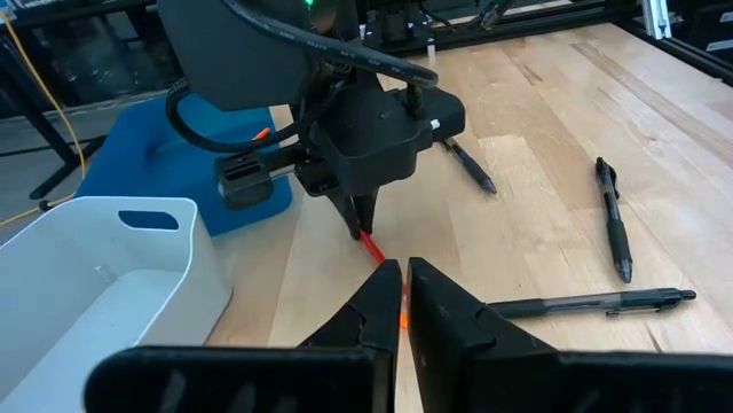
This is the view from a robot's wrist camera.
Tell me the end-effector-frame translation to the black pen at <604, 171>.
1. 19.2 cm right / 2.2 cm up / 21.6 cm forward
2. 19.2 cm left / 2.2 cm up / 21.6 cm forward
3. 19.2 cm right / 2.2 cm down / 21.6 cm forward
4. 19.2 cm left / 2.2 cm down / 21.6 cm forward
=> 3. 19.2 cm right / 2.2 cm down / 21.6 cm forward
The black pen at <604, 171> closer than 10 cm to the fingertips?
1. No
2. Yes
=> 1. No
